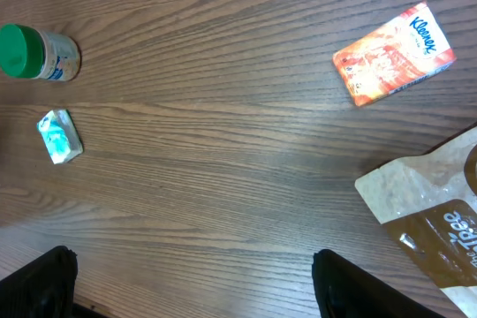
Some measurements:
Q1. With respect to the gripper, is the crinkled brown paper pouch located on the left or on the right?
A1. right

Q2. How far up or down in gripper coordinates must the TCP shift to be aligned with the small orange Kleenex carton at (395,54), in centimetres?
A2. up 5.2

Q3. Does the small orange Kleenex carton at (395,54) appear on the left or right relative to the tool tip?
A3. right

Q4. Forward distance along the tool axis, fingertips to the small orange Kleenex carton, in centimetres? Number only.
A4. 17.5

